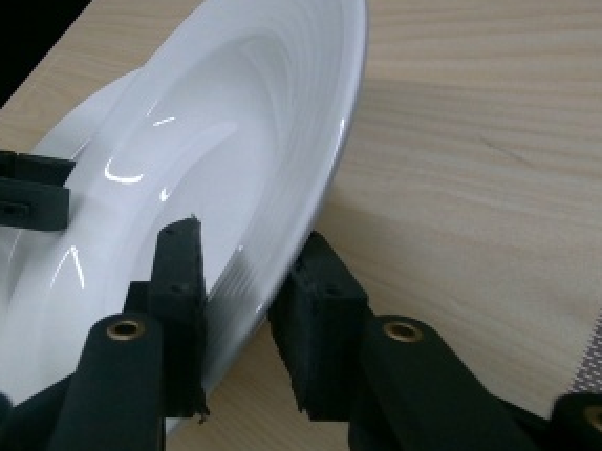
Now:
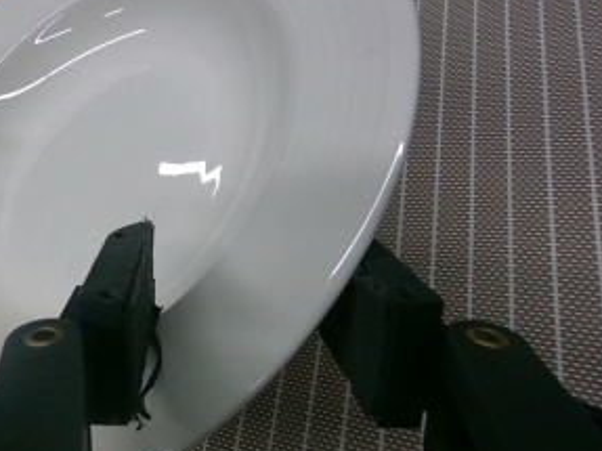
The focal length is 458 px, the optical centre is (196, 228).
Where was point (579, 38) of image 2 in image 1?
out of view
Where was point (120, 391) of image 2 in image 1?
on the gripper
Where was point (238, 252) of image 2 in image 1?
moved
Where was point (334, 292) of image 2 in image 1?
moved
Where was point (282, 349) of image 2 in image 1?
moved
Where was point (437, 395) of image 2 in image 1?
on the gripper
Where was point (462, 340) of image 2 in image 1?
on the gripper
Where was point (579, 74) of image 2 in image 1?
out of view
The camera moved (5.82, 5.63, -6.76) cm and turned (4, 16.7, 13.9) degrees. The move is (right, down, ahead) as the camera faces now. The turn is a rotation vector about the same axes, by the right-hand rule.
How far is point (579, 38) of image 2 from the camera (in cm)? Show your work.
Match in image 1: out of view, so can't triangulate
Depth: about 19.0 cm
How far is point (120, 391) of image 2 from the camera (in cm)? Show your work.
Match in image 1: it moves with the camera, so can't triangulate
Depth: about 7.2 cm
